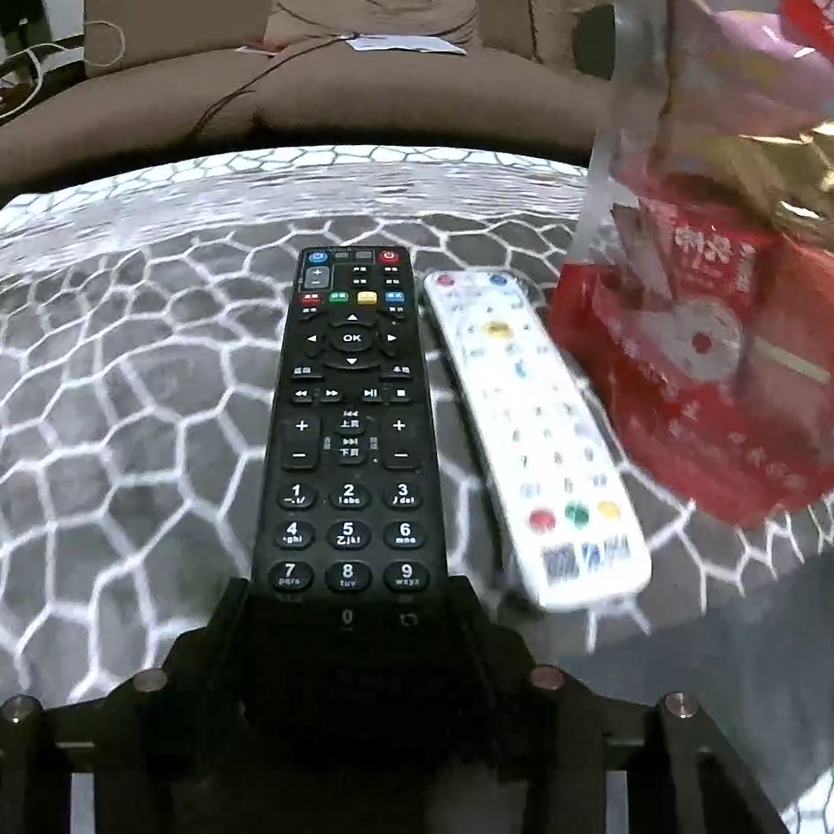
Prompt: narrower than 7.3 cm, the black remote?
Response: Yes

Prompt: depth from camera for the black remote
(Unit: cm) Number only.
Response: 11.3

